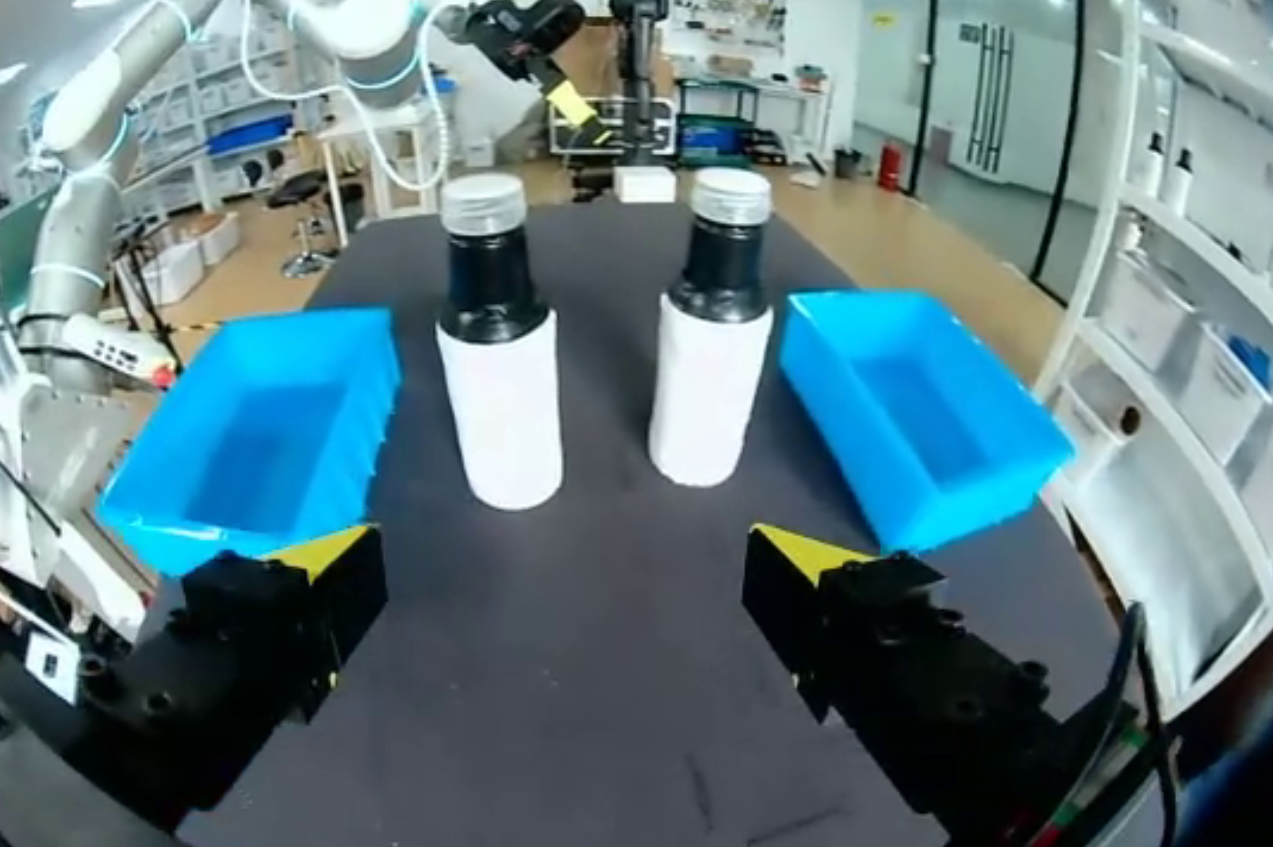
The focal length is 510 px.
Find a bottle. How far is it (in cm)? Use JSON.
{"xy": [717, 315], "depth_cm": 25.5}
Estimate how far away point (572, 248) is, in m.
0.642
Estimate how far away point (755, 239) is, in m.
0.239
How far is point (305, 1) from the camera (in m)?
0.495
